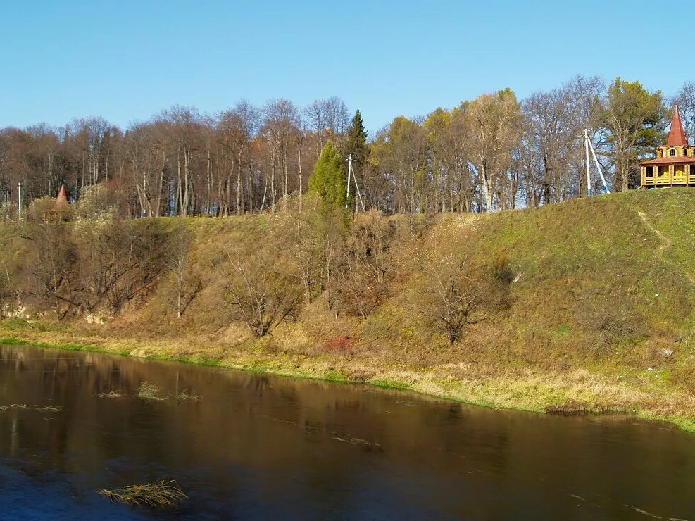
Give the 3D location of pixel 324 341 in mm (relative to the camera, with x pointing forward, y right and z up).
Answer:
(45556, -1590, -5605)

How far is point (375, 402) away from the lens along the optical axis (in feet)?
108

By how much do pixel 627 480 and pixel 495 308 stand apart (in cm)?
2342

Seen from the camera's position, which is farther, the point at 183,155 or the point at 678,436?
the point at 183,155

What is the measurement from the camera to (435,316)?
43.3m

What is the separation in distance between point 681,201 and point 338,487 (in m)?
40.8

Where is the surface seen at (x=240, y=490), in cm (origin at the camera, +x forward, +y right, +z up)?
(1951, -313, -674)

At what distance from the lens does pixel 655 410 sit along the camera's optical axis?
30370 mm

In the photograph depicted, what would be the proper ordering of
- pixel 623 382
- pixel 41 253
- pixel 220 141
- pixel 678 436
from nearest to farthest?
pixel 678 436, pixel 623 382, pixel 41 253, pixel 220 141

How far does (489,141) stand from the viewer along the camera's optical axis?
63.8 meters

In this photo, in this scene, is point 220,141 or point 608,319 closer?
point 608,319

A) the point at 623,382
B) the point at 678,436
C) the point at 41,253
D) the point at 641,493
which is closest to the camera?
the point at 641,493

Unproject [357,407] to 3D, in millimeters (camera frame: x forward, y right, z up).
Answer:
(31642, 482, -7034)

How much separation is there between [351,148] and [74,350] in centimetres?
3622

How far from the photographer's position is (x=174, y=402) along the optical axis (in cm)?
3144

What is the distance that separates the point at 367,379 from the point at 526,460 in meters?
15.9

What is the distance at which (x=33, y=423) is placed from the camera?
87.3 feet

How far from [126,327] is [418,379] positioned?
2874 centimetres

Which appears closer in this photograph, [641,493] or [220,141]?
[641,493]

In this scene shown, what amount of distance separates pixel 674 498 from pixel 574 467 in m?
3.49

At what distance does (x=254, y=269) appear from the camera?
57.1 m

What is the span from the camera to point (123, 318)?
5756cm

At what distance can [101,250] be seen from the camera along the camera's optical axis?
62.8m
